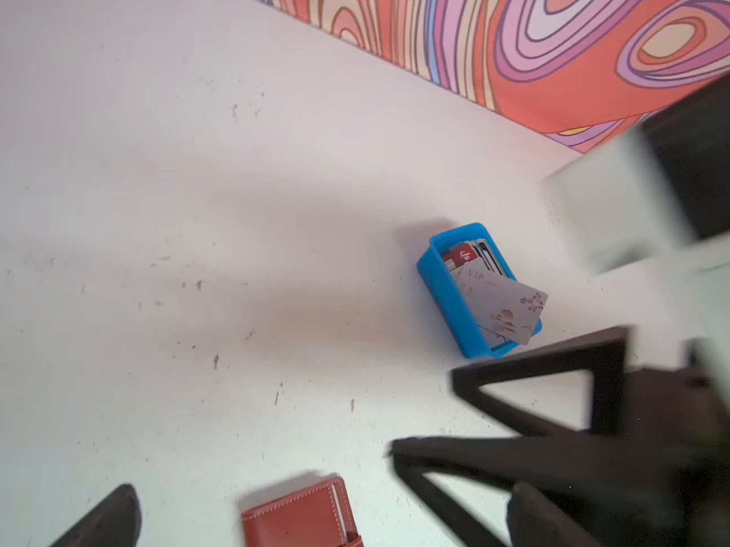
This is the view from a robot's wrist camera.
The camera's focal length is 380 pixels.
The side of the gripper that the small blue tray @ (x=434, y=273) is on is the right.
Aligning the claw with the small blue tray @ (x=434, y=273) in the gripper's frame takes 12.2 centimeters to the right and 7.3 centimeters down.
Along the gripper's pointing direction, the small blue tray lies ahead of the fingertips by 30.5 centimeters.
